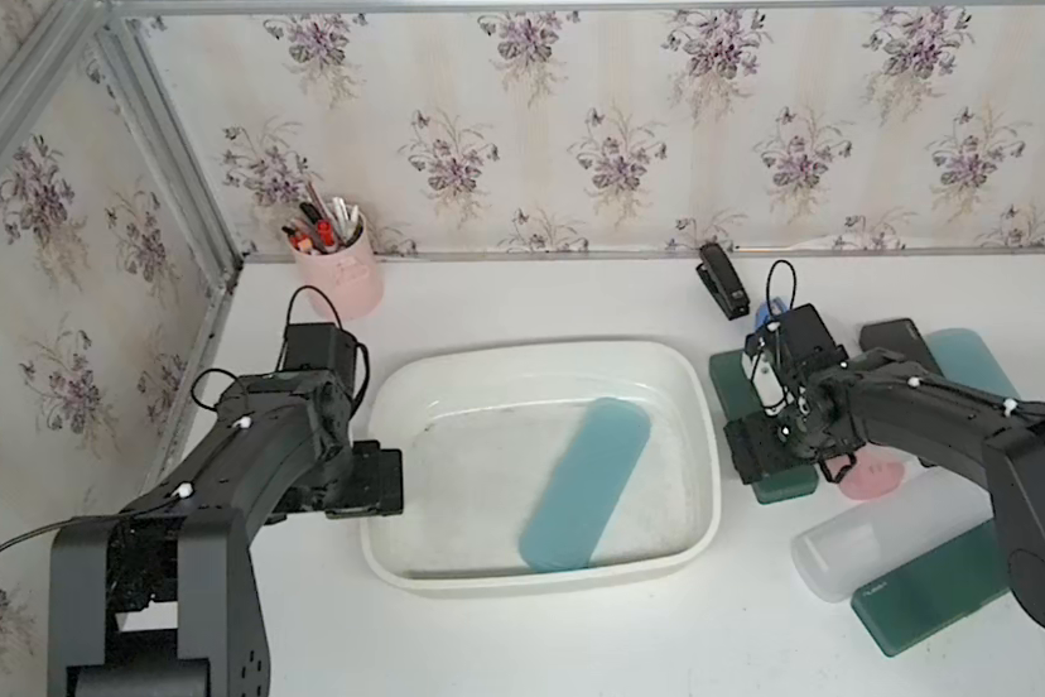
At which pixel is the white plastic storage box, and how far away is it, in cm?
(485, 424), 106.0 cm
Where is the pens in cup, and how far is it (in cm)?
(313, 235), 107.3 cm
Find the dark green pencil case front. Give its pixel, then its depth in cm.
(904, 607), 90.9 cm
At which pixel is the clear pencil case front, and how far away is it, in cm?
(837, 556), 94.3 cm
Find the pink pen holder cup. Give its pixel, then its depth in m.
(352, 273), 1.099 m
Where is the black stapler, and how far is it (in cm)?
(721, 279), 116.3 cm
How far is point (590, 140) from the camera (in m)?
1.146
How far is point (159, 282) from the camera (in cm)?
111.6
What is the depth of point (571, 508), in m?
0.993
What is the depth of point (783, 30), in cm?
104.5
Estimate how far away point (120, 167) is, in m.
1.044
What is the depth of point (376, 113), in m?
1.111
